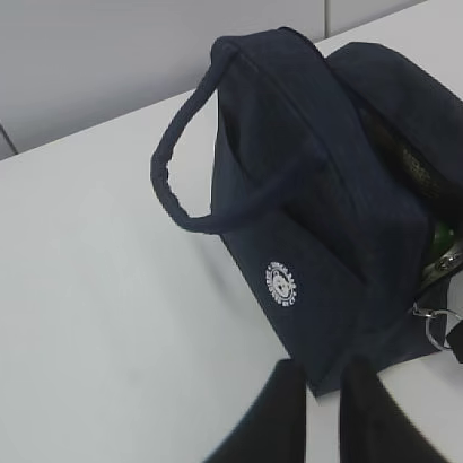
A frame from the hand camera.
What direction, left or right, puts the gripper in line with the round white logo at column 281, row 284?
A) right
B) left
B
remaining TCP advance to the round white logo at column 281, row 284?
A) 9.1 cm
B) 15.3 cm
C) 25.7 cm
C
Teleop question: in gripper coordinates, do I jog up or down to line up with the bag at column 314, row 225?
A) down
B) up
A
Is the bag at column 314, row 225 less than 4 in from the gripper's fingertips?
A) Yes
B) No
B
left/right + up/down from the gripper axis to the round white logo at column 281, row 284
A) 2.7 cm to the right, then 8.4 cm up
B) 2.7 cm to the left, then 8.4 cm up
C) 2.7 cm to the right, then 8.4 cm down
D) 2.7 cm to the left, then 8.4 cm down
D
